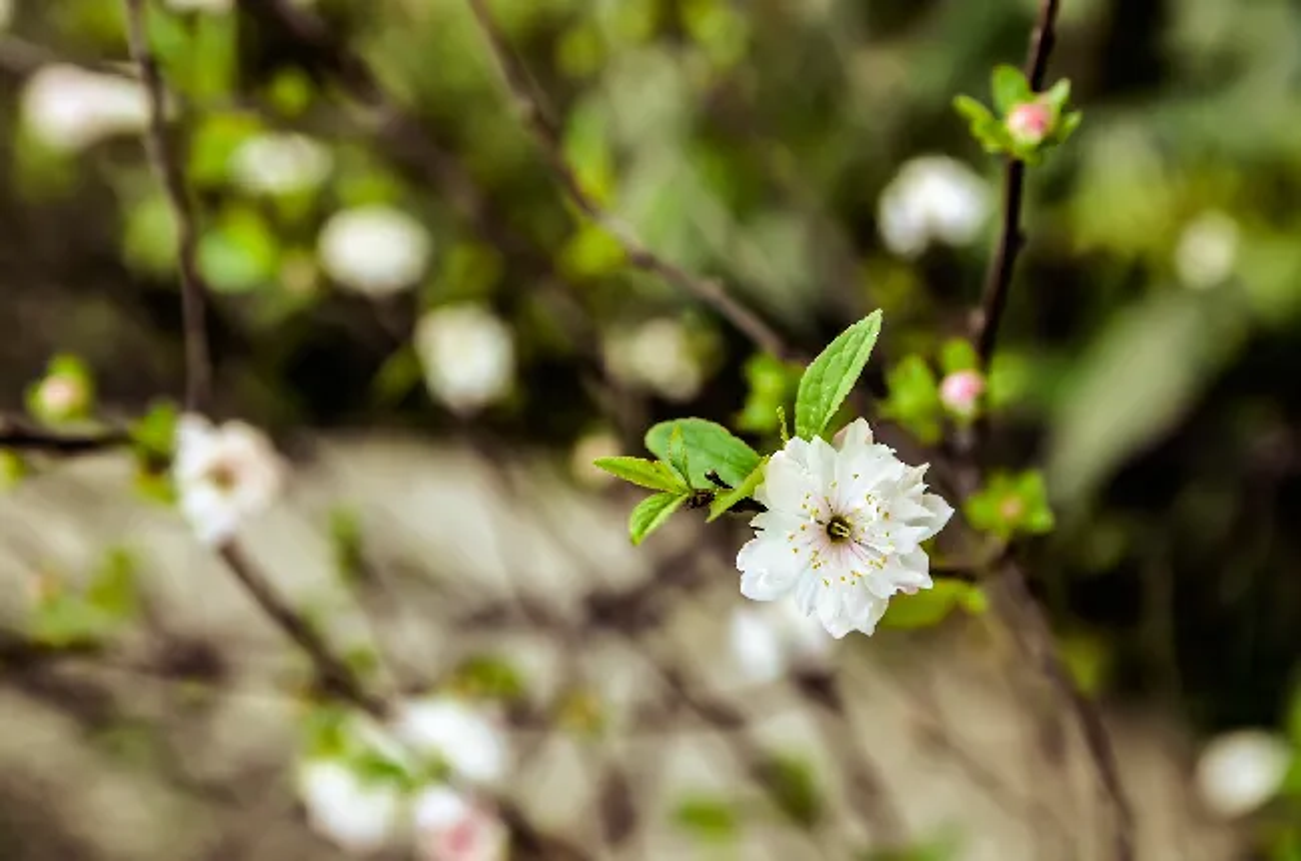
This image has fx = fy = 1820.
[request] Depth estimate for the small green leaflet seen at <833, 375>, please.
a: 475 mm b: 926 mm c: 244 mm
[reply] c
[request] Determine whether point <781, 375> or point <907, 549> is closer to the camera.
a: point <907, 549> b: point <781, 375>
[reply] a
[request] distance from camera to the white blossom seen at <841, 529>?
a: 420 mm b: 255 mm
[reply] b
[request] What's the straight distance from point <781, 375> over to the small green leaflet seen at <833, 375>?
a: 136 mm b: 64 mm c: 31 mm d: 285 mm
[reply] b
[request] Checking: how far is point <925, 509> from my camera right now?
a: 347 mm b: 247 mm c: 487 mm d: 684 mm
[reply] b
